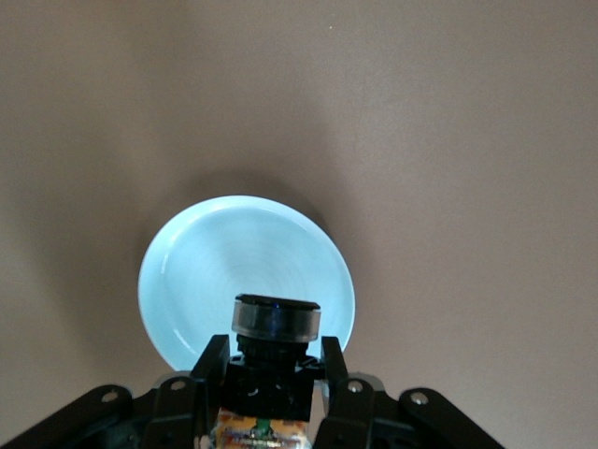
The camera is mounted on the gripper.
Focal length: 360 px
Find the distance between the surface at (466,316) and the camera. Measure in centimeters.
That's 31.0 cm.

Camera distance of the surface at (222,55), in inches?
Its depth is about 11.0 in.

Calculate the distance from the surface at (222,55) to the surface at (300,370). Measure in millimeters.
About 242 mm apart.

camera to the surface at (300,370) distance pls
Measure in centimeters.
The surface at (300,370) sits about 13.5 cm away.

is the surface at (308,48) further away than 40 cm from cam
No

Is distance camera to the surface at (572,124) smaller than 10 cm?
No

